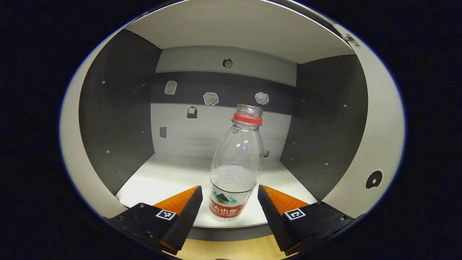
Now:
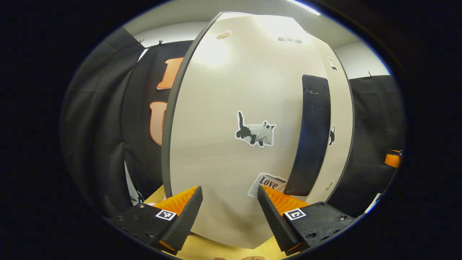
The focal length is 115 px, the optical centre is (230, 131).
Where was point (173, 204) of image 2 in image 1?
on the gripper
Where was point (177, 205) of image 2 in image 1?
on the gripper
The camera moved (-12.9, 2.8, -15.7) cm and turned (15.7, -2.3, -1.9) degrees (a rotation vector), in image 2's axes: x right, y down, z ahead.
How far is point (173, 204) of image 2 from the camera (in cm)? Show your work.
Same point in image 1: it moves with the camera, so can't triangulate
Estimated depth ≈ 8.2 cm
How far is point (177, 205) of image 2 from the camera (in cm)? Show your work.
Same point in image 1: it moves with the camera, so can't triangulate
Estimated depth ≈ 8.3 cm
